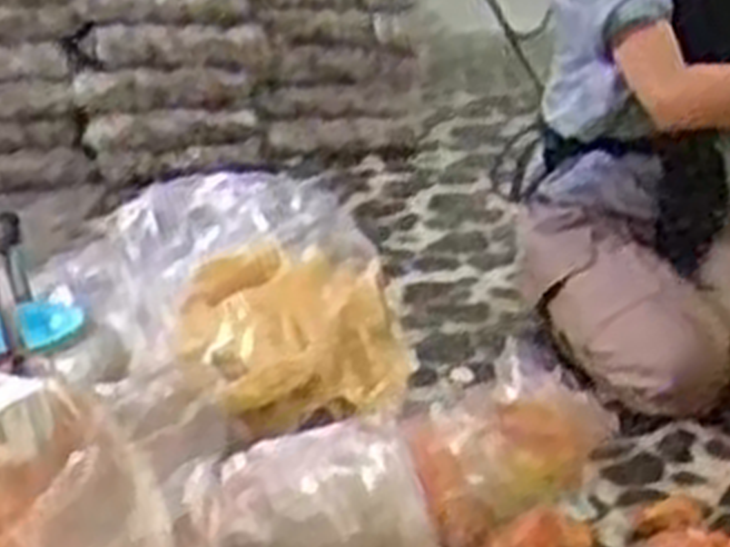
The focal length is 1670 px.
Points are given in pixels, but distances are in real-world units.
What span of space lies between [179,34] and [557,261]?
1.04 metres

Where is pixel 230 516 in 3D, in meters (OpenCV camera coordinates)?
(-0.131, 0.237, 1.624)

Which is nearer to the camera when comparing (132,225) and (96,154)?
(132,225)

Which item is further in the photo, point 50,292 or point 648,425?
point 50,292

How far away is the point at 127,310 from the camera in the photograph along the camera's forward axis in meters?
2.06

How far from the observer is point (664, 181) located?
1.88m

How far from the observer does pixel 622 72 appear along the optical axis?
1.79m

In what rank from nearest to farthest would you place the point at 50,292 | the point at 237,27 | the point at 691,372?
1. the point at 691,372
2. the point at 50,292
3. the point at 237,27

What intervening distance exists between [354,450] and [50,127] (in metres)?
1.37

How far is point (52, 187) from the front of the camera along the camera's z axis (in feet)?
9.61

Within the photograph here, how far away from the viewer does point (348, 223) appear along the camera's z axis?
2371 millimetres

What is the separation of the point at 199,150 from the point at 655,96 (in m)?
1.27

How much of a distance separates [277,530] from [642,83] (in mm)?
607

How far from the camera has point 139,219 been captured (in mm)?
2056

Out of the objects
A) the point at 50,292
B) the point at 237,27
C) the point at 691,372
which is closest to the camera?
the point at 691,372

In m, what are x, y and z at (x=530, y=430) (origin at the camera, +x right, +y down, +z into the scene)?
(0.172, 0.163, 1.727)

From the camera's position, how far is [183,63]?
2.85 meters

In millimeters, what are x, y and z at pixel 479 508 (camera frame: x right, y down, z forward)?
(115, 236, 1667)

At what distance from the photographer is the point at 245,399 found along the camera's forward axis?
6.181 ft

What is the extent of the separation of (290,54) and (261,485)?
133.9 cm

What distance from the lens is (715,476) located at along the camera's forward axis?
1.82 meters

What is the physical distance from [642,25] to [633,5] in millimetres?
26

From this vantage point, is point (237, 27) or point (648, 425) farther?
point (237, 27)
